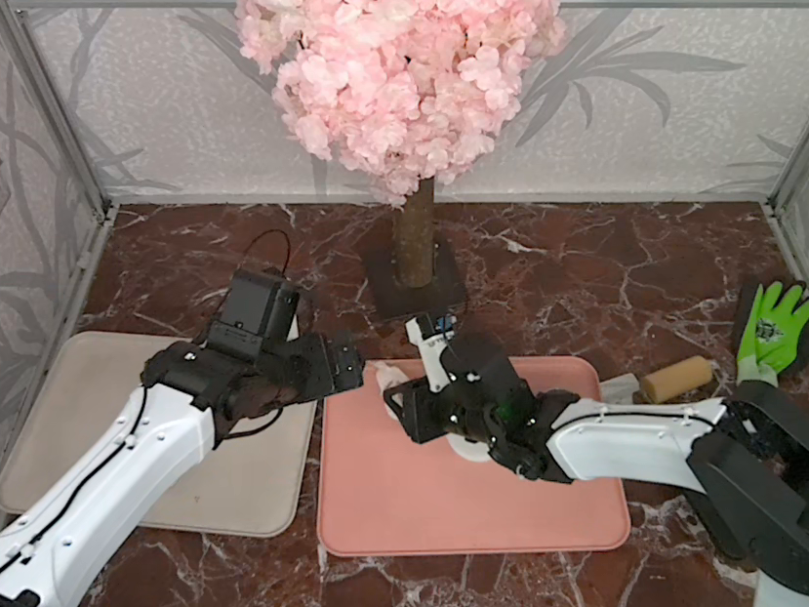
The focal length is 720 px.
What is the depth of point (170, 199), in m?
1.26
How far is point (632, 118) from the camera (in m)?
1.16
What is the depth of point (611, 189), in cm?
126.8
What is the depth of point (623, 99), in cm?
112.8
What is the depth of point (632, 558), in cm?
85.7
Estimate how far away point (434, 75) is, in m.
0.75
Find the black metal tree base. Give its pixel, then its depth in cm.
(443, 291), 111.0 cm
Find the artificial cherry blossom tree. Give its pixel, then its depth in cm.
(403, 75), 67.9 cm
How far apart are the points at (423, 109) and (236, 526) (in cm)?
54.2
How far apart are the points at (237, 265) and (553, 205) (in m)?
0.54
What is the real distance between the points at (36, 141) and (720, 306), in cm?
107.0
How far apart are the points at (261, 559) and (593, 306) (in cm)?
59.1
